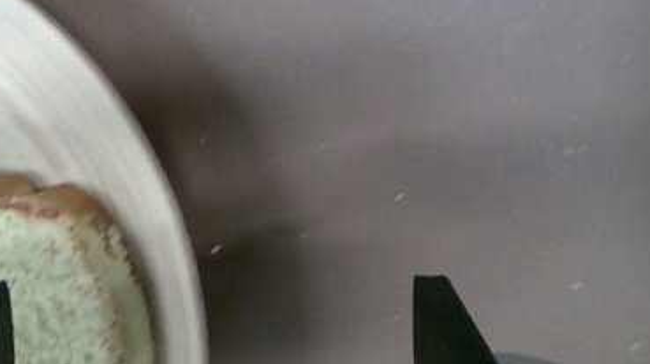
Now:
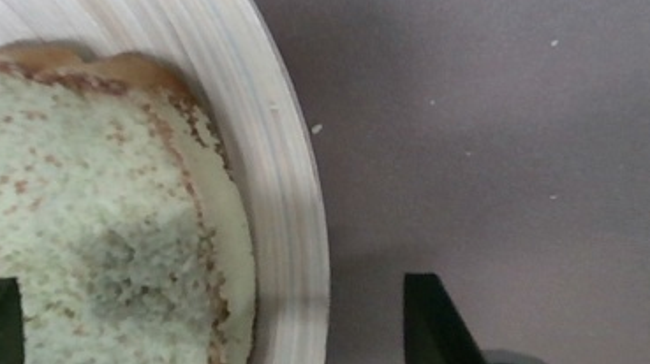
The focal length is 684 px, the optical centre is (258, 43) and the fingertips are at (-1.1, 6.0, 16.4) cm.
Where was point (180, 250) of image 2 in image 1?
[92, 337]
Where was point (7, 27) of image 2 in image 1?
out of view
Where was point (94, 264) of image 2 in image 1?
[31, 347]
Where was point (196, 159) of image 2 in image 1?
[106, 268]
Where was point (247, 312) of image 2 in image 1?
out of view
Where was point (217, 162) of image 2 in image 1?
[124, 270]
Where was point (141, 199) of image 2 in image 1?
[66, 297]
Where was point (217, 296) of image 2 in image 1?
out of view
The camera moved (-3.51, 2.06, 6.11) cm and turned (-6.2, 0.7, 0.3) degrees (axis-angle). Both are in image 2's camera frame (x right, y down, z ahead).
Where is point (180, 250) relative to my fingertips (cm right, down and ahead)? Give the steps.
Match in image 1: (92, 337)
Lens distortion: small
Without the rotation = (92, 337) rotated by (6.2, -0.7, -0.3) degrees = (91, 254)
Shift in x = 91 - 180 = -89 px
Pixels from centre = 91 - 258 = -167 px
Depth = (focal length * move right - pixels from centre * move ahead) / shift = (684 * (-3.51) - (-167) * 6.11) / (-89) = (-2400.84 - (-1020.37)) / (-89) = -1380.47 / (-89) = 15.5 cm
Right of the camera = (x - centre x) * depth / focal length = (180 - 258) * 15.5 / 684 = -1.8 cm
Down from the camera = (y - centre y) * depth / focal length = (250 - 43) * 15.5 / 684 = 4.7 cm
Offset = (right, down, depth) - fingertips = (-1.8, 4.7, 15.5) - (-1.1, 6.0, 16.4) = (-0.7, -1.3, -0.9) cm
Would the fingertips close on that exact spot? maybe
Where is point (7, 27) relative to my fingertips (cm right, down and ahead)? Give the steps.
Match in image 1: out of view, so can't triangulate
Estimated depth ≈ 18.5 cm
Right of the camera = (x - centre x) * depth / focal length = (7 - 258) * 18.5 / 684 = -6.8 cm
Down from the camera = (y - centre y) * depth / focal length = (27 - 43) * 18.5 / 684 = -0.4 cm
Offset = (right, down, depth) - fingertips = (-6.8, -0.4, 18.5) - (-1.1, 6.0, 16.4) = (-5.7, -6.4, 2.1) cm
Would the fingertips close on that exact spot? no
